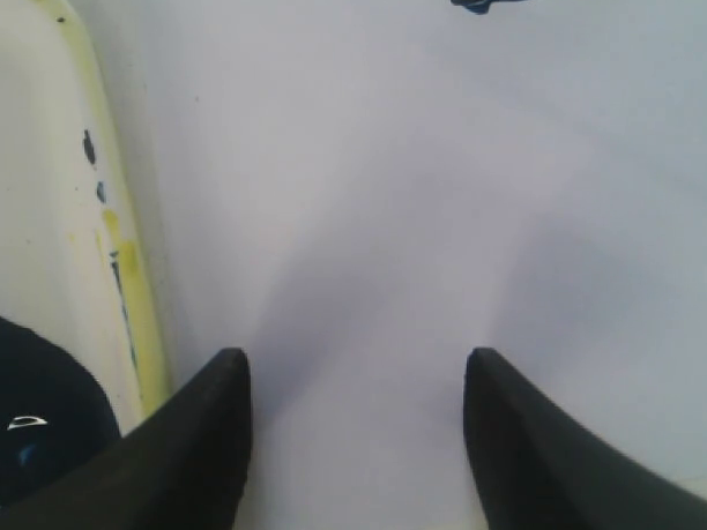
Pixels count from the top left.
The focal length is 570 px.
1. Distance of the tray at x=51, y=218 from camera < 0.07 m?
no
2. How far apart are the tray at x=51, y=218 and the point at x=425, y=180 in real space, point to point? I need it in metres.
0.089 m
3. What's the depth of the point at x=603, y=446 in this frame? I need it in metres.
0.083 m
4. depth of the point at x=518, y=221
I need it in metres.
0.138 m
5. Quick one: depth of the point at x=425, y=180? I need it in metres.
0.139 m
